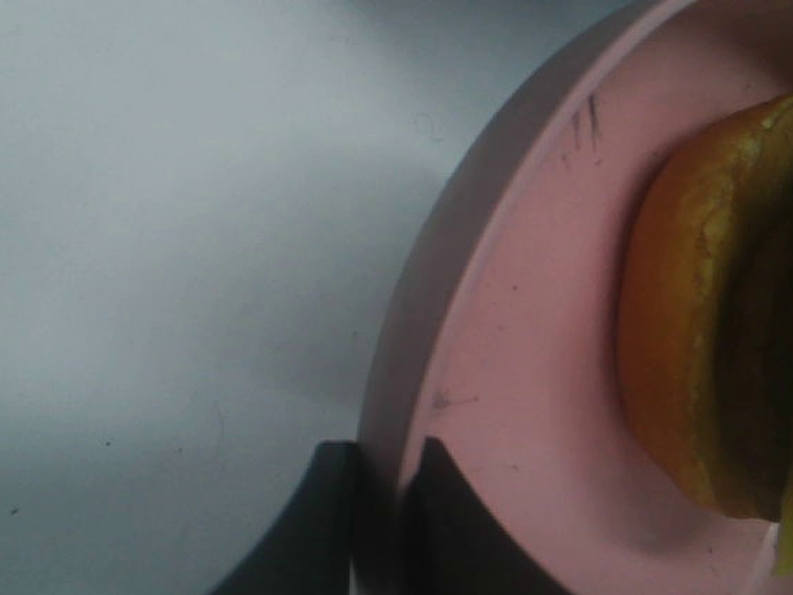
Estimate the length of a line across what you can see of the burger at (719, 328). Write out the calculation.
Real size: about 8.6 cm
Endpoints: (719, 122), (719, 511)
Apparent size = 511 - 122 = 389 px
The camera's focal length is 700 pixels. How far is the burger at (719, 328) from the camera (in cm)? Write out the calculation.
Distance = focal length * real size / apparent size = 700 * 8.6 / 389 = 15.5 cm
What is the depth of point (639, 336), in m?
0.158
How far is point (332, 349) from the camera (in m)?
0.288
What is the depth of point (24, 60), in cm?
20.1
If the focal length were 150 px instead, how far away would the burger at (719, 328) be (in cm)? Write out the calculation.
Distance = focal length * real size / apparent size = 150 * 8.6 / 389 = 3.3 cm
